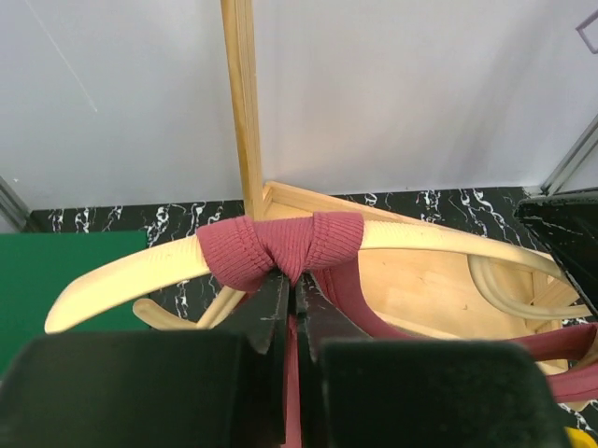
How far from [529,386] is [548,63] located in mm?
781

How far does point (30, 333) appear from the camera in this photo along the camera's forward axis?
542 mm

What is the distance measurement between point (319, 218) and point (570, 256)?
0.13 metres

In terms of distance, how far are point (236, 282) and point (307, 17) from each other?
0.51 meters

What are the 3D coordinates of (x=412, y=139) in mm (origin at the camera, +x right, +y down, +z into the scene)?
(223, -175, 723)

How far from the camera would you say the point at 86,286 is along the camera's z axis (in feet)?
0.44

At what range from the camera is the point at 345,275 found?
14.3 cm

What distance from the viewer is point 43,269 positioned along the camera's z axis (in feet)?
2.01

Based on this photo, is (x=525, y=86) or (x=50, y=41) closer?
(x=50, y=41)

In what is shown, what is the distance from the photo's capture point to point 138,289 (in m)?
0.14

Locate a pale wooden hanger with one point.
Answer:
(121,279)

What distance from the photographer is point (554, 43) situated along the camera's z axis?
598 millimetres

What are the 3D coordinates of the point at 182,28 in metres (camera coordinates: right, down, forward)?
(-0.168, -0.284, 0.515)

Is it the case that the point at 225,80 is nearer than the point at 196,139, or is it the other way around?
the point at 225,80

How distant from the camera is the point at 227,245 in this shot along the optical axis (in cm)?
13.1

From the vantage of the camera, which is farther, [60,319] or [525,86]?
[525,86]

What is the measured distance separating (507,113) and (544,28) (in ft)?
0.52

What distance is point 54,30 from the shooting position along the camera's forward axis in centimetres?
49.7
